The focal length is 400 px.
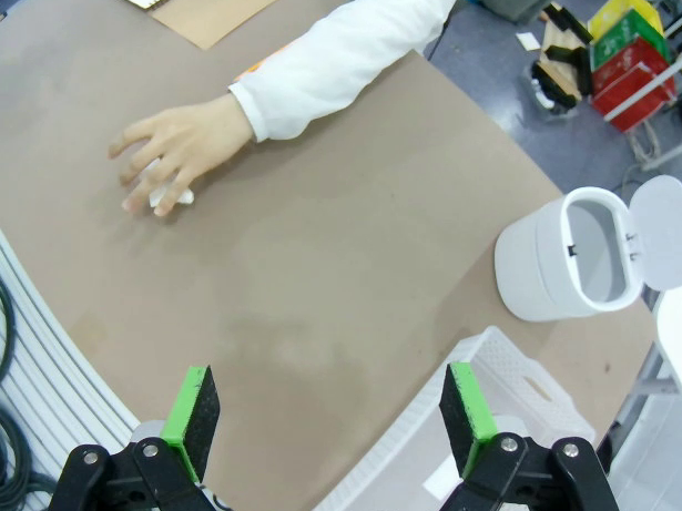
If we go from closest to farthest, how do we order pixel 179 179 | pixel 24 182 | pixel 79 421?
pixel 179 179 < pixel 24 182 < pixel 79 421

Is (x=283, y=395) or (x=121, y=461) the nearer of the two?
(x=121, y=461)

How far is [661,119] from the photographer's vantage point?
1.955 metres

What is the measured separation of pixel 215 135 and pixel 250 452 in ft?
1.086

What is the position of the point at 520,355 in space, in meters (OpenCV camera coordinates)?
(0.187, 0.103, 0.382)

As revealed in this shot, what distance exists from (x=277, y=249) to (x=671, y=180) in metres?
0.426

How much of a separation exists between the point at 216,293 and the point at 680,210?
49.0cm

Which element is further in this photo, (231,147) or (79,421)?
(79,421)

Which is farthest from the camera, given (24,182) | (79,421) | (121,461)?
(79,421)

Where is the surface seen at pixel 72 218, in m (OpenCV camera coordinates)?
(-0.318, -0.044, 0.404)

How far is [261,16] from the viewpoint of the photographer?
1.667ft

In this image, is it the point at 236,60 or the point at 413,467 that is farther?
the point at 236,60

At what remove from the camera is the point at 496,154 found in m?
0.522

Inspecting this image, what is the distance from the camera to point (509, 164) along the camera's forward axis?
52.2 cm

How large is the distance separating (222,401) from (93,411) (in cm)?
26.0

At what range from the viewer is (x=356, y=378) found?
1.392 ft

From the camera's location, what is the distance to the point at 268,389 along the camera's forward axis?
1.332ft

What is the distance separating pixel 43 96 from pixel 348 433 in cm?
59.9

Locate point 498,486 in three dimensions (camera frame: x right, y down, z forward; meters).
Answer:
(0.035, 0.051, 0.074)

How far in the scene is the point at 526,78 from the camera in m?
1.726

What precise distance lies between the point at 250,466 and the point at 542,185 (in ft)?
1.726

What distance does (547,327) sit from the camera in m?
0.477

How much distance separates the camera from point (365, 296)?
44.5 cm
